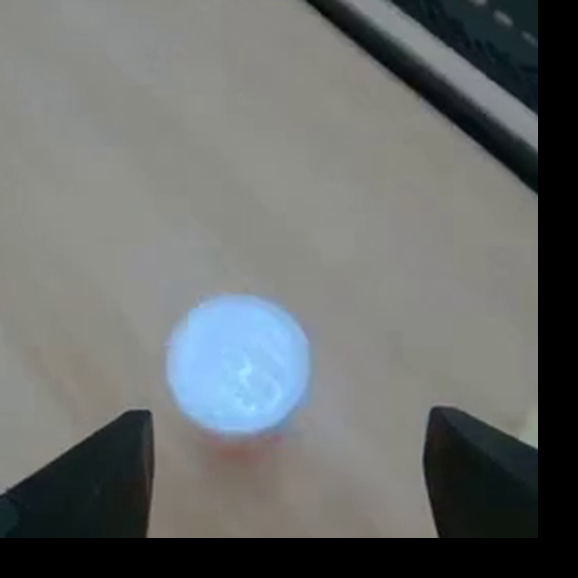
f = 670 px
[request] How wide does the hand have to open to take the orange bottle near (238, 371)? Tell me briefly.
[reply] 1.0 in
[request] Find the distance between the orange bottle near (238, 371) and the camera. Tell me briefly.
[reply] Roughly 4.7 in from the viewpoint.
